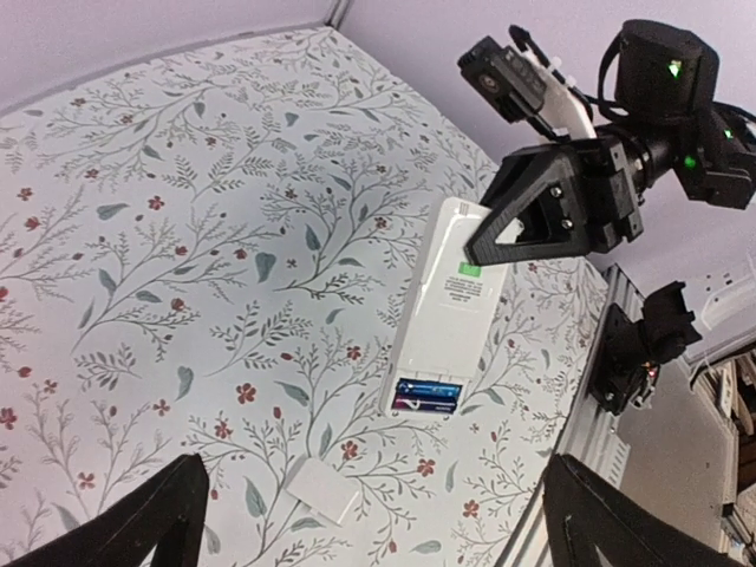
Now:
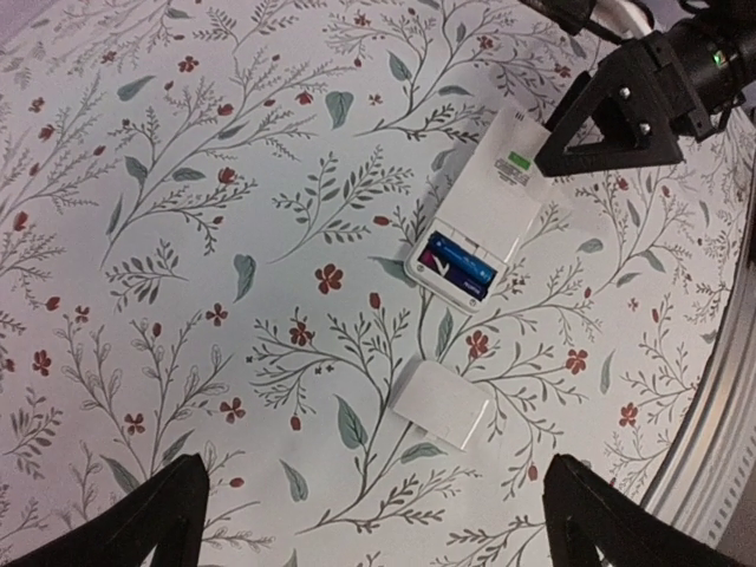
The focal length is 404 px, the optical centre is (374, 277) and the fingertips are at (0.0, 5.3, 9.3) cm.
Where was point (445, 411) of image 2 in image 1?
[325, 494]
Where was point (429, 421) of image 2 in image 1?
[313, 500]
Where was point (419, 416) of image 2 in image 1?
[306, 496]
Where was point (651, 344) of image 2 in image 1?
[490, 457]
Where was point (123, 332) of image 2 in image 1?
[84, 408]
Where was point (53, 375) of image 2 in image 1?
[17, 430]
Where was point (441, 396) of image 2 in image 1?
[322, 484]
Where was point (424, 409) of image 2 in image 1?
[310, 492]
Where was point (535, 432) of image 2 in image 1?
[393, 517]
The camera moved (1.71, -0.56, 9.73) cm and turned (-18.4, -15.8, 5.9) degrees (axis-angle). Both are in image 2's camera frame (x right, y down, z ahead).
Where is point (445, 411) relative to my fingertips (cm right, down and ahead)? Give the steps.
Same point in image 1: (325, 494)
Lens distortion: too large to triangulate
Depth by eye ≈ 21.1 cm
Right of the camera ≈ 3.9 cm
Down from the camera ≈ 7.3 cm
Offset = (right, down, depth) - fingertips = (3.9, 7.3, 21.1) - (0.0, 5.3, 9.3) = (3.9, 2.0, 11.8) cm
Between the fingers? no
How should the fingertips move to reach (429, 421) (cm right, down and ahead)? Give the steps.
Same point in image 1: (313, 500)
Lens distortion: too large to triangulate
Depth by eye ≈ 20.9 cm
Right of the camera ≈ 3.0 cm
Down from the camera ≈ 7.8 cm
Offset = (right, down, depth) - fingertips = (3.0, 7.8, 20.9) - (0.0, 5.3, 9.3) = (3.0, 2.5, 11.6) cm
Between the fingers? no
